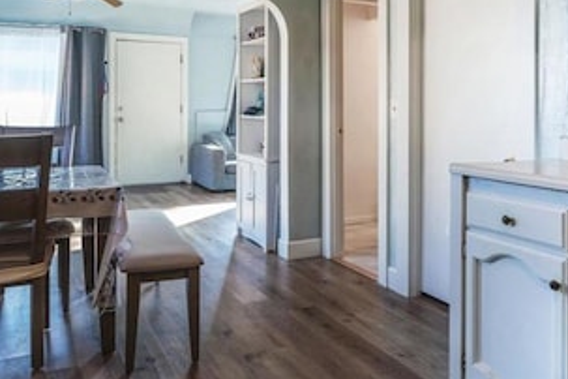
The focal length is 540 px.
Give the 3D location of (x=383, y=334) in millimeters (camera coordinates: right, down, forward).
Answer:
(485, 685, 2700)

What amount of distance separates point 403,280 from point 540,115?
1315 millimetres

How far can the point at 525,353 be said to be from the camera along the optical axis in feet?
5.87

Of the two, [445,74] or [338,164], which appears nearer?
[445,74]

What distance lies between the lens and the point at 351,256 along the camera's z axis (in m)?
4.07

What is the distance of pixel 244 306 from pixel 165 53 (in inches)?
202

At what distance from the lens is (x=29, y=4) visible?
21.2 ft

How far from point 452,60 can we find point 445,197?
77cm

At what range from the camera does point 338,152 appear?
3.87 metres

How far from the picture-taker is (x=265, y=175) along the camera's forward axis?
410cm

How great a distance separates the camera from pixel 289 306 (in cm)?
306

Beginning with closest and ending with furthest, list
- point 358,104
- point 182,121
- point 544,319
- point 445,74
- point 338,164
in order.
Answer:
point 544,319
point 445,74
point 338,164
point 358,104
point 182,121

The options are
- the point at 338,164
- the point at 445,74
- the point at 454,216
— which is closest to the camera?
the point at 454,216

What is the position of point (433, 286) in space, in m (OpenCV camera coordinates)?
(0.87, 0.54, 3.16)

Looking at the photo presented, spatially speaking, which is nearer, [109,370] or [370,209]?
[109,370]

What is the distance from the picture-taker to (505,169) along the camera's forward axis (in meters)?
1.82

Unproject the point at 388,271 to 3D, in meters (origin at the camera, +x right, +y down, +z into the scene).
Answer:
(0.64, 0.48, 3.35)

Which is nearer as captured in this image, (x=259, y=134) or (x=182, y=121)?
(x=259, y=134)

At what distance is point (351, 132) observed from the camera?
4693 mm

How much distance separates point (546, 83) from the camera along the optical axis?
2261mm

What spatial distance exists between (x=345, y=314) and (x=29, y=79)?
5.56 m

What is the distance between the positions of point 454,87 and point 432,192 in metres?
0.63

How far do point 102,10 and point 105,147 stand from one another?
1.77m
